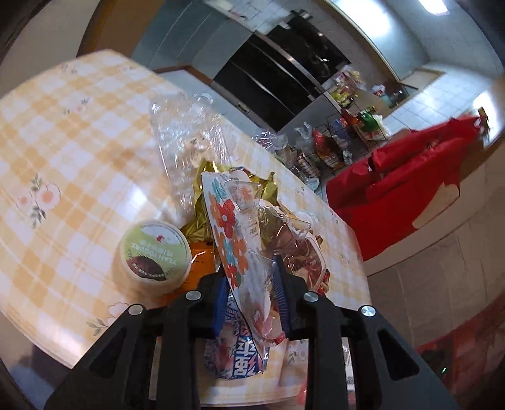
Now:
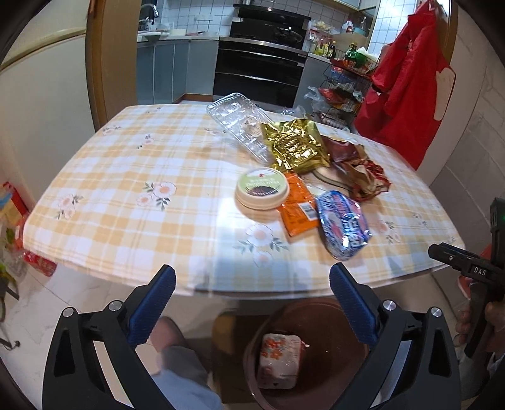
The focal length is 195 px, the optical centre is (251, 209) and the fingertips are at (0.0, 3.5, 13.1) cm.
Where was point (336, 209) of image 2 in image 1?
[238, 322]
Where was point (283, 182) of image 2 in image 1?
[183, 264]
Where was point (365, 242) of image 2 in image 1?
[255, 372]
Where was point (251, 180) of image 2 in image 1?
[142, 241]
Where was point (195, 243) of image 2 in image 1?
[49, 295]
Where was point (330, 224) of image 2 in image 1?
[219, 344]
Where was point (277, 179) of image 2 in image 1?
[176, 256]
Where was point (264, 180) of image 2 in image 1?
[158, 251]
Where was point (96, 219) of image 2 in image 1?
out of view
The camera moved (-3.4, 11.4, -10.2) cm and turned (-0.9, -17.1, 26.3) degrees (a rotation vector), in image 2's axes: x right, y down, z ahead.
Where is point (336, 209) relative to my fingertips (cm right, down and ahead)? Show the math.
Same point in image 1: (238, 322)
Lens distortion: too large to triangulate
Depth ~ 29.9 cm
Right of the camera ~ 14.0 cm
Down from the camera ~ 0.0 cm
From the fingertips = (right, down, depth) - fingertips = (14.0, 0.0, 29.9) - (0.0, 3.5, 13.1) = (14.0, -3.5, 16.8) cm
If I closed now, would that point be between the fingertips? no
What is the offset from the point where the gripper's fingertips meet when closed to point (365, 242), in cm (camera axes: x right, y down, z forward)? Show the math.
Same point in image 1: (255, 372)
Lens distortion: too large to triangulate
Depth ~ 25.8 cm
Right of the camera ~ 17.6 cm
Down from the camera ~ 5.0 cm
From the fingertips = (right, down, depth) - fingertips = (17.6, 5.0, 25.8) - (0.0, 3.5, 13.1) = (17.6, 1.5, 12.7) cm
If I closed now, would that point be between the fingertips? no
